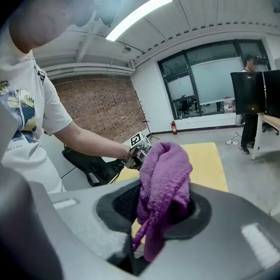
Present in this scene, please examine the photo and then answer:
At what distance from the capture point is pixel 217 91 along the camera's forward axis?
4.896 feet

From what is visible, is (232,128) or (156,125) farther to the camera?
(156,125)

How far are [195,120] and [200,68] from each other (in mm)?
1578

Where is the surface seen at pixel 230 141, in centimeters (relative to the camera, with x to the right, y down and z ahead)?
(176.5, 3.6, 105.9)

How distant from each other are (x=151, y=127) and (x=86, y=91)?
7.732ft

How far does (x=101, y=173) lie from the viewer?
3.047 feet

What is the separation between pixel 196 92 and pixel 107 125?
267.5 cm

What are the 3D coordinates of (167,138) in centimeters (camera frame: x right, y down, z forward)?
(85.7, -4.2, 248.4)

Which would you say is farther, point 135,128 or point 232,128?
point 135,128

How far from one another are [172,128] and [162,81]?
1.55 meters

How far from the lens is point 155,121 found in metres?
2.91

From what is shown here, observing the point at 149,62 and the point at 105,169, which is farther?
the point at 149,62

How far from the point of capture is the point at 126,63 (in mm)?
2228

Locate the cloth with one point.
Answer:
[163,186]

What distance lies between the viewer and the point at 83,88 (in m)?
1.66

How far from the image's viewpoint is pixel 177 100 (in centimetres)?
234.0

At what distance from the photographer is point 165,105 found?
7.955 ft

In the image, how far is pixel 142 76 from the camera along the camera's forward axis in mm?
2400
